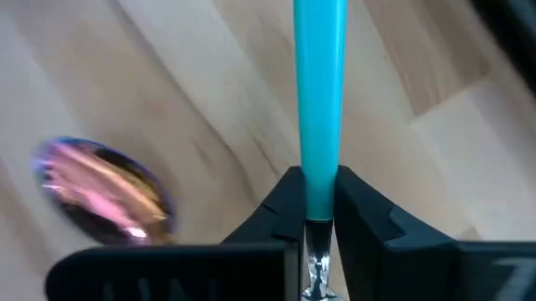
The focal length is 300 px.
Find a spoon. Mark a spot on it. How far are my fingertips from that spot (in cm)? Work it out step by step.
Where the fingertips would meet: pixel (327, 185), depth ≈ 10.9 cm
Spoon: pixel (108, 194), depth ≈ 12.9 cm
Forward = object depth − fingertip depth = 12.9 − 10.9 = 2.0 cm
Right of the fingertips ≈ -9.2 cm
Down from the fingertips ≈ 0.8 cm
Distance = √(forward² + right² + down²) = √(2.0² + (-9.2)² + 0.8²) = 9.4 cm
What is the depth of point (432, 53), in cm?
13.7
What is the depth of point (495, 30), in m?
0.135
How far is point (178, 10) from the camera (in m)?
0.144
